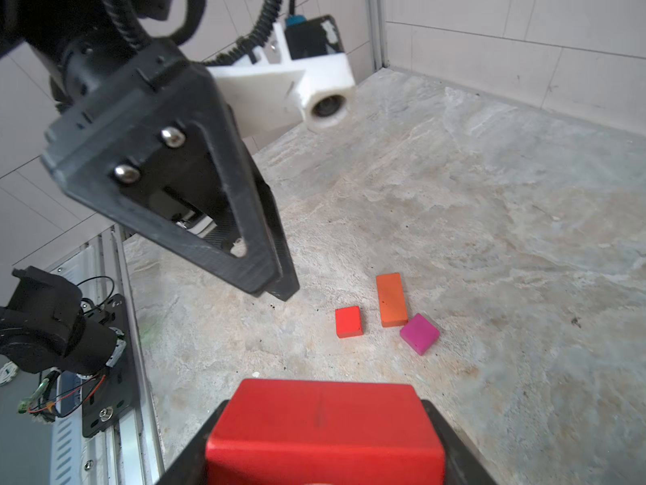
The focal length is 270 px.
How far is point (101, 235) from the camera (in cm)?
59.3
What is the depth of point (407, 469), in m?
0.066
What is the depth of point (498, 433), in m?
0.244
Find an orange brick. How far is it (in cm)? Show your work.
Pixel: (391, 298)
Opposite edges: (387, 274), (395, 326)
Span in pixels = √((395 − 387)² + (326 − 274)²) = 53 px
Real span ≈ 6.1 cm
Depth = focal length × real span / span in pixels = 270 × 6.1 / 53 = 31.1 cm
